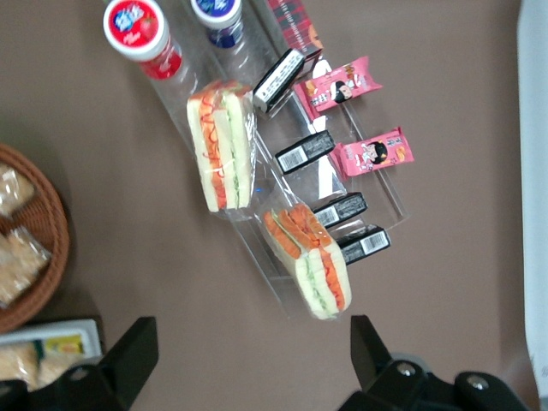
Q1. What distance separates the surface at [452, 222] from the camera? Answer in a sentence.
A1. The surface at [452, 222] appears at a camera distance of 0.571 metres.

Q2. Next, the distance between the surface at [441, 204] and the surface at [486, 94]. Answer in a sentence.
A2. The distance separating the surface at [441, 204] and the surface at [486, 94] is roughly 0.203 metres.

Q3. Give me the depth of the surface at [80, 116]. Answer in a sentence.
A3. The z-distance from the camera to the surface at [80, 116] is 0.518 metres.

Q4. Straight-line distance, the surface at [80, 116] to the surface at [308, 149]? Answer in a sentence.
A4. Measured point to point, the surface at [80, 116] and the surface at [308, 149] are 0.374 metres apart.

Q5. Which of the surface at [226, 365] and the surface at [308, 149] is at the front, depth-wise? Answer in a sentence.
A5. Checking the surface at [226, 365] against the surface at [308, 149], the one with less depth is the surface at [308, 149].

Q6. closer one? the surface at [186, 71] / the surface at [441, 204]
Answer in a sentence.
A6. In this photo, of the surface at [186, 71] and the surface at [441, 204], the one closer to the camera is the surface at [186, 71].

Q7. Estimate how far from the lens the surface at [486, 94] is. Answer in a sentence.
A7. Along the camera's viewing axis, the surface at [486, 94] is 0.561 metres out.

